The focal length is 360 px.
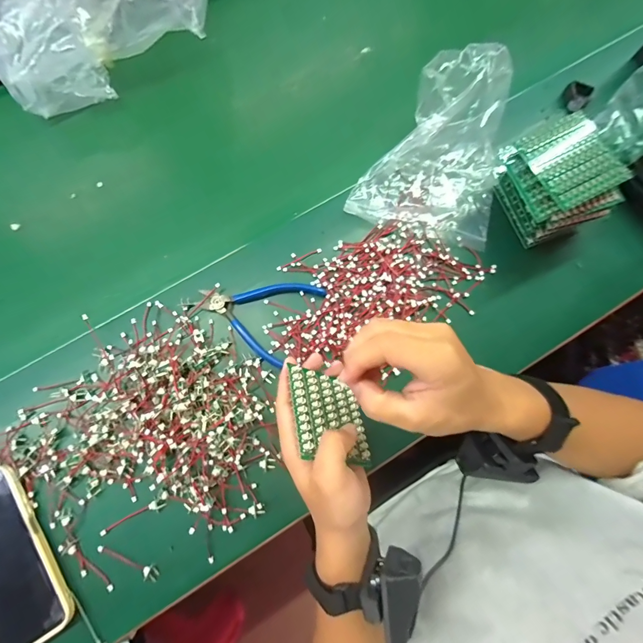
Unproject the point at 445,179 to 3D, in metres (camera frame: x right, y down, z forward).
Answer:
(0.152, -0.175, 0.438)

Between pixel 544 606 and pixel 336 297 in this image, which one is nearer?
pixel 544 606

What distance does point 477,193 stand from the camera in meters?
0.450

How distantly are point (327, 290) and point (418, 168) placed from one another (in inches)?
7.75

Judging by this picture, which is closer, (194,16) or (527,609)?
(527,609)

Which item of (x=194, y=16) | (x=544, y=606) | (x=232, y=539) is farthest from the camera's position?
(x=194, y=16)

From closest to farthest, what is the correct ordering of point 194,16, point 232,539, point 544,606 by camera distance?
1. point 544,606
2. point 232,539
3. point 194,16

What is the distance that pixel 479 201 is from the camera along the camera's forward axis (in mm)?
441

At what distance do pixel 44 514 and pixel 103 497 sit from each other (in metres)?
0.060

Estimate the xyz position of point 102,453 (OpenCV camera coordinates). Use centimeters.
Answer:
(-22.9, 13.9, 37.5)

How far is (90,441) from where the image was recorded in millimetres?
373

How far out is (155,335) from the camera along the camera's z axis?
40.5 centimetres

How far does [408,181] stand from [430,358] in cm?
30.2

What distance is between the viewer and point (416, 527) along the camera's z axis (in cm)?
45.2

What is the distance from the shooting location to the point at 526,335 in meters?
0.476

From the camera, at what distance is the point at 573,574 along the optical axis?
0.246 metres

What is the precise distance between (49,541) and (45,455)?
0.083m

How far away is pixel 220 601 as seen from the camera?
978mm

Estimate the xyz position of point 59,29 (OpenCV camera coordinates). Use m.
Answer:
(-0.310, -0.346, 0.423)

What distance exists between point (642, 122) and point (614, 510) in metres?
0.470

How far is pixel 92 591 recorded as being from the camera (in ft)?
1.162

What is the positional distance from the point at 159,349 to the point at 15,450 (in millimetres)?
176

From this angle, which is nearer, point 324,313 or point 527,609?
point 527,609
